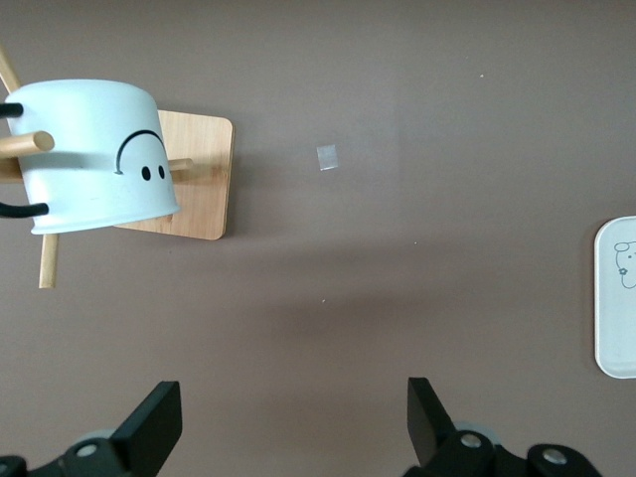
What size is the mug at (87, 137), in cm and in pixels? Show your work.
Real size: about 8.8 cm
Edge pixels: (74, 80), (107, 226)
Apparent size = sqrt((107 - 74)^2 + (226 - 80)^2) = 150 px
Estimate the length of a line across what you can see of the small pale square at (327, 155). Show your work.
Real size: about 3.1 cm
Edge pixels: (325, 145), (330, 168)
Apparent size = sqrt((330 - 325)^2 + (168 - 145)^2) = 24 px
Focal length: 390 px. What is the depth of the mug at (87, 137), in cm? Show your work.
Depth = focal length * real size / apparent size = 390 * 8.8 / 150 = 22.9 cm
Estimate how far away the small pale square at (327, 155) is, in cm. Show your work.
Depth = focal length * real size / apparent size = 390 * 3.1 / 24 = 50.4 cm
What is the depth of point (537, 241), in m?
0.503
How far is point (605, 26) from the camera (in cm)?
46.2
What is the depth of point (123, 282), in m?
0.545
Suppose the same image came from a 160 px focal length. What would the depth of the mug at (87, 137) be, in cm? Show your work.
Depth = focal length * real size / apparent size = 160 * 8.8 / 150 = 9.4 cm
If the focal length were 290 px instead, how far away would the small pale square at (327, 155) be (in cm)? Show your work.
Depth = focal length * real size / apparent size = 290 * 3.1 / 24 = 37.5 cm
